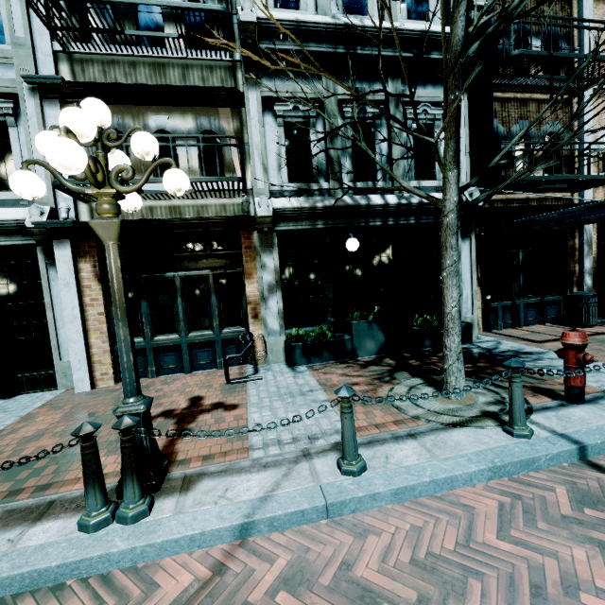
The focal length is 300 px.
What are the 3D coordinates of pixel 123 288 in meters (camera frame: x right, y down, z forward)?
(-1.70, -0.13, 2.87)

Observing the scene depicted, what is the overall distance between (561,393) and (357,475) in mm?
3565

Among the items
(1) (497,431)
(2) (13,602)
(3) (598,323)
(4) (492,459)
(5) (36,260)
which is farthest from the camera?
(3) (598,323)

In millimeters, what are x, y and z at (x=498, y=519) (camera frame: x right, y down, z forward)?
(1605, 1775, 2475)

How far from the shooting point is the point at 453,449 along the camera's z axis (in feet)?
10.6

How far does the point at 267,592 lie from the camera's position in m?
2.04

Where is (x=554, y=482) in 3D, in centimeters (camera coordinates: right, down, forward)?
(236, 168, 283)

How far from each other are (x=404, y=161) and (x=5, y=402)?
9.94 m

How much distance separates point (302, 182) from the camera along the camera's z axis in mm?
7090

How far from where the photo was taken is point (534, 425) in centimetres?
355

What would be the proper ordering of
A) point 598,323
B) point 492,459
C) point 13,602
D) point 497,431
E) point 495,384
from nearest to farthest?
point 13,602, point 492,459, point 497,431, point 495,384, point 598,323

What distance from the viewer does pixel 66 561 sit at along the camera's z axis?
2.23m

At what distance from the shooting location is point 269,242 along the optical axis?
6.85m

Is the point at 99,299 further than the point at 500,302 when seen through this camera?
No

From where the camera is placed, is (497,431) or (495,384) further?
(495,384)

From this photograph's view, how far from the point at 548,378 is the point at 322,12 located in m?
8.68

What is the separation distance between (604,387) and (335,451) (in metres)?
4.21

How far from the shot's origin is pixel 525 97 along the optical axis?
26.9 ft

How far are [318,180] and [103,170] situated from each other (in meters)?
5.18

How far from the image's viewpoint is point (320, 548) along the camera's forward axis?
7.66 ft

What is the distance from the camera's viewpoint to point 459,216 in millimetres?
4156

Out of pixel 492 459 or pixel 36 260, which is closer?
pixel 492 459

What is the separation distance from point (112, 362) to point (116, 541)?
489cm
